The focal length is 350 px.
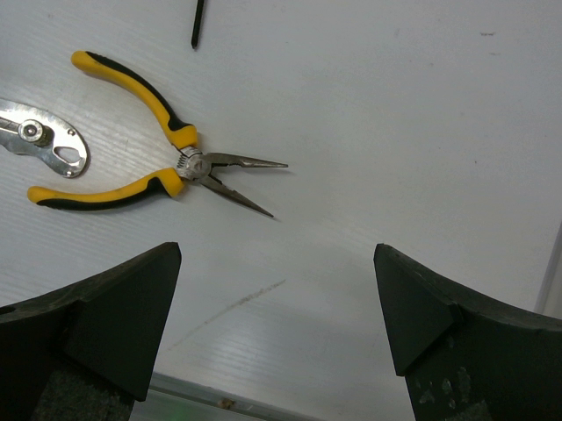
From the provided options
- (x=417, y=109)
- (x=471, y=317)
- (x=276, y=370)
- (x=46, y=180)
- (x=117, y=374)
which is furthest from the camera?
(x=417, y=109)

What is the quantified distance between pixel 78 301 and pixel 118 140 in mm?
172

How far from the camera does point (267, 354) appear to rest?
245 millimetres

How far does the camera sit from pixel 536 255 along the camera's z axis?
286 millimetres

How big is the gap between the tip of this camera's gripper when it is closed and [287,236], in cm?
9.8

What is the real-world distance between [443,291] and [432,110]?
216 mm

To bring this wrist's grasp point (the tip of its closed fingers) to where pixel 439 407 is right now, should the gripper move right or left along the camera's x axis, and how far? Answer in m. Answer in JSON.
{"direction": "right", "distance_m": 0.044}

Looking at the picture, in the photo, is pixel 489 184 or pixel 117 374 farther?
pixel 489 184

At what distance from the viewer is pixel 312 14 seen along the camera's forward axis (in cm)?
25.2

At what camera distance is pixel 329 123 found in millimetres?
254

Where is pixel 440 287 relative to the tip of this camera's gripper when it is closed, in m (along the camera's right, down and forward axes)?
(0.048, 0.003, -0.055)

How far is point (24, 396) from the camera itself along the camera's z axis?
2.60 inches

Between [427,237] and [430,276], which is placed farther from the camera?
[427,237]

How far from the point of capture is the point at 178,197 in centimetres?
23.4

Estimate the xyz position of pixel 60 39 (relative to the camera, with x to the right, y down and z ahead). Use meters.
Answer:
(-0.149, -0.109, 0.221)

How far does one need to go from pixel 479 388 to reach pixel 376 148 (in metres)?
0.21

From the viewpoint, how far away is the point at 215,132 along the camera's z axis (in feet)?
0.78

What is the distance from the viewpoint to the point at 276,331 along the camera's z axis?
0.806 ft

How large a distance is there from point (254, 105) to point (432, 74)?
144mm

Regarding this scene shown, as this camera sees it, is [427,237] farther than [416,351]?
Yes

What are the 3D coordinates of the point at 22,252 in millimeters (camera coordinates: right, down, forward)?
(-170, 28, 217)

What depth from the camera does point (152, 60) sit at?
232mm

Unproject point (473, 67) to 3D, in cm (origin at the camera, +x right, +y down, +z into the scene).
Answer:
(15.0, -11.4, 27.6)

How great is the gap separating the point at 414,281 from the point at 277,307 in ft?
0.52

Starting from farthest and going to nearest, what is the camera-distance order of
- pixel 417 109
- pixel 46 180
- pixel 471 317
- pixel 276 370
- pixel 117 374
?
1. pixel 417 109
2. pixel 276 370
3. pixel 46 180
4. pixel 117 374
5. pixel 471 317

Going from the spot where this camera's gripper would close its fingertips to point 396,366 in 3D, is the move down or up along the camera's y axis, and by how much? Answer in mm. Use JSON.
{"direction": "down", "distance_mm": 36}

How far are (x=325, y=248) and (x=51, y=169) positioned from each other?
0.19 m
